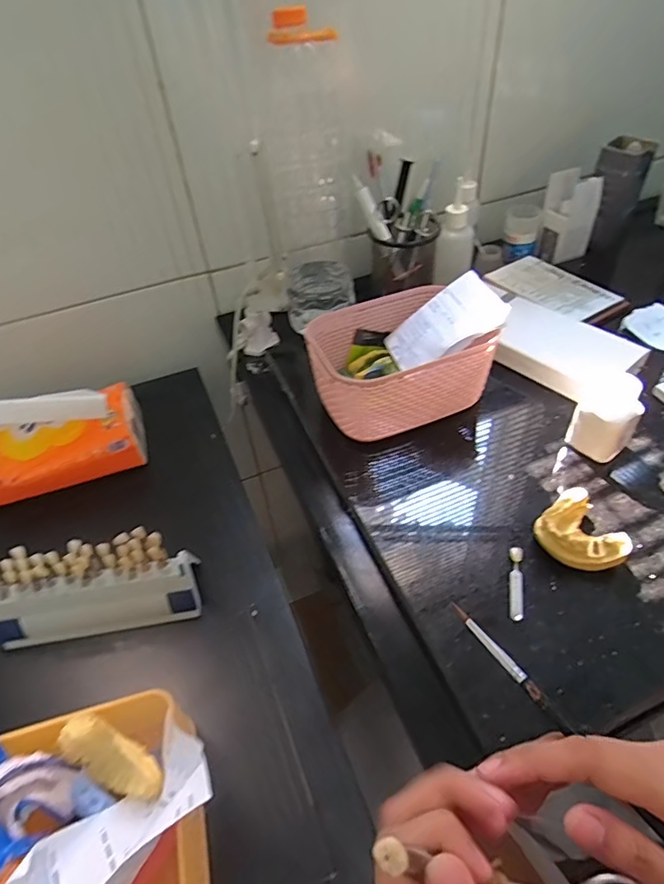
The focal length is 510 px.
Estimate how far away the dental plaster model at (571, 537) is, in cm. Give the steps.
Opposite edges: (557, 497), (620, 564)
Real size ≈ 6.9 cm
Apparent size = √((620 − 557)² + (564 − 497)²) = 92 px
Distance from the camera = focal length × real size ÷ apparent size = 510 × 6.9 ÷ 92 = 38.2 cm
